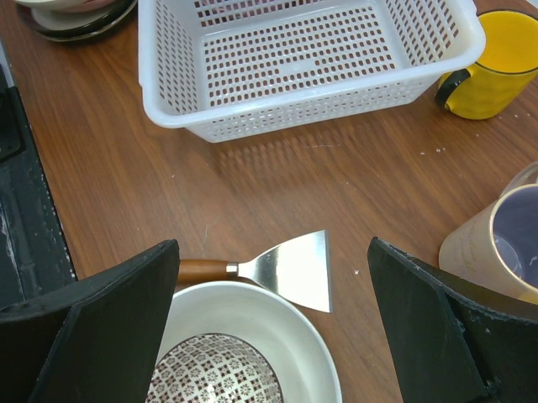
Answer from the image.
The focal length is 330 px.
Compared with the jaws, is the wooden-handled spatula on the left or the right? -> Right, as far as I can tell.
what sideways move puts the gripper in line with the small patterned bowl seen at x=212, y=367 (centimeters)? -> Roughly 5.2 cm left for the small patterned bowl seen at x=212, y=367.
On which side, left or right, of the fingers is the yellow mug seen at x=477, y=91? -> Right, judging by the image.
How far left or right of the fingertips is the white plastic bin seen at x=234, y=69 (centimeters)? -> 5.8 cm left, roughly.
